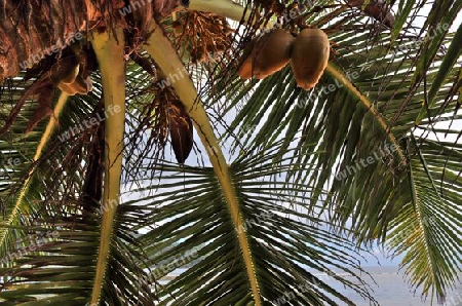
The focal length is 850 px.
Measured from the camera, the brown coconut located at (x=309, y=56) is 11.2 feet away.
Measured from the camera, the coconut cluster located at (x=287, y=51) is 11.4 feet away.
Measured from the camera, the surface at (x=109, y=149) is 13.3 feet away.
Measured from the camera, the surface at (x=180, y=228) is 14.1 feet away.
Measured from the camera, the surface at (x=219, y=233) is 14.1 feet away.
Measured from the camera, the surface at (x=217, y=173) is 14.1 feet away.
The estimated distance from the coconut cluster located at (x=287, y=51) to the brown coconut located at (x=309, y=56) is 0.3 feet.
